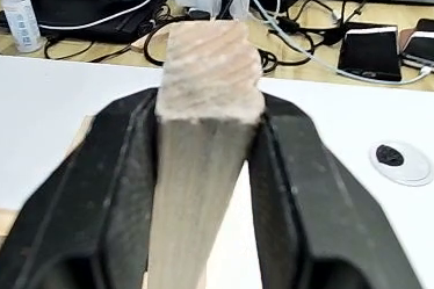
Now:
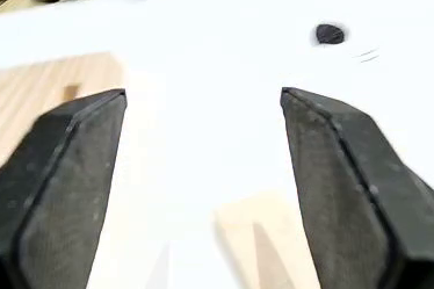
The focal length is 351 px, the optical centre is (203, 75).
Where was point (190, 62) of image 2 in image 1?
hidden
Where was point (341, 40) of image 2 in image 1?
[398, 163]
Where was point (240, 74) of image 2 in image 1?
hidden
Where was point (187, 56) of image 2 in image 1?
hidden
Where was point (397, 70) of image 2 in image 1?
out of view
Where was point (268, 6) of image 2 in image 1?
[340, 118]
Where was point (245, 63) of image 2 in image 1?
hidden
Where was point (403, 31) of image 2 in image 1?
out of view
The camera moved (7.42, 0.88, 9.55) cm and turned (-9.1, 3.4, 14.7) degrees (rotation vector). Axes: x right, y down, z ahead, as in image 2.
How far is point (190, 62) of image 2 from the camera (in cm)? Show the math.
Same point in image 1: hidden, so can't triangulate
Depth by eye ≈ 28.7 cm
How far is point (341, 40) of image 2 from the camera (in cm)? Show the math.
Same point in image 1: (398, 163)
Lens distortion: small
Corrected for the turn = (398, 163) rotated by (9.1, -3.4, -14.7) degrees = (377, 57)
Shift in x = 377 - 341 = 36 px
Pixels from centre = 377 - 203 = 174 px
Depth = (focal length × move right - pixels from centre × move ahead) / shift = (351 × 7.42 - 174 × 9.55) / 36 = (2604.42 - 1661.7) / 36 = 942.72 / 36 = 26.2 cm
